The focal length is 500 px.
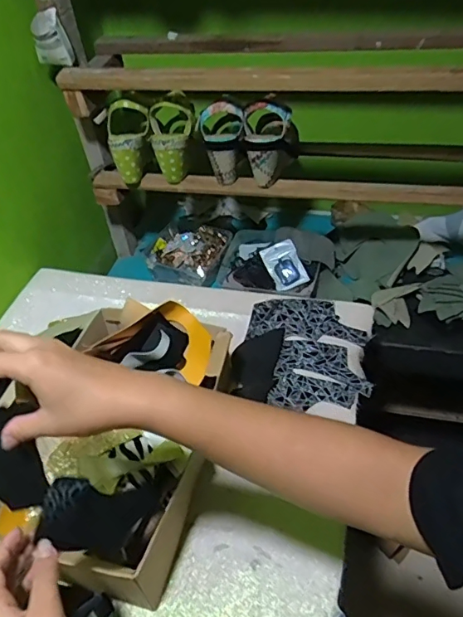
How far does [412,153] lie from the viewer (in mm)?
914

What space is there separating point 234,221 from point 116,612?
2.938 ft

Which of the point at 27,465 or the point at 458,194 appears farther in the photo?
the point at 458,194

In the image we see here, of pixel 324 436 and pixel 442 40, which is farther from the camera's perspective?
pixel 442 40

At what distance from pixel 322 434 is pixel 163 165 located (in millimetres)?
649

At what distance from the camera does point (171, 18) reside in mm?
1017

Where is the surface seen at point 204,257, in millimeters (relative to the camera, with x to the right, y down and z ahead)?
(-57, -108, 1053)

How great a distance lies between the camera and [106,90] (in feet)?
2.713

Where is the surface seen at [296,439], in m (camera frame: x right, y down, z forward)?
(0.048, 0.095, 0.362)

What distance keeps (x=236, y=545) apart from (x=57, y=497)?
260 mm

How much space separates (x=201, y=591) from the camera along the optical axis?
0.544 metres

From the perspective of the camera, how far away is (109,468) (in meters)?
0.539

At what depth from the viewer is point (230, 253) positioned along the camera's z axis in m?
1.075

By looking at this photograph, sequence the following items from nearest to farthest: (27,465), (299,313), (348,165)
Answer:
1. (27,465)
2. (299,313)
3. (348,165)

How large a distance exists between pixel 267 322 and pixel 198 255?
1.034 ft

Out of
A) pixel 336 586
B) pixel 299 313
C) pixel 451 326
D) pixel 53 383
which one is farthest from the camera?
pixel 451 326

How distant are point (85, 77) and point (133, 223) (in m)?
0.421

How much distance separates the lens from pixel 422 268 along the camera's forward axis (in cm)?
104.6

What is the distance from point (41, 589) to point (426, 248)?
0.912m

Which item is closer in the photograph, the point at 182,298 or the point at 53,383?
the point at 53,383

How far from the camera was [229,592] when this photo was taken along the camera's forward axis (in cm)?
54.1

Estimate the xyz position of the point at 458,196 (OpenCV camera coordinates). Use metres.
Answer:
(0.378, -0.187, 0.827)

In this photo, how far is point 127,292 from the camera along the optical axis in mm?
877
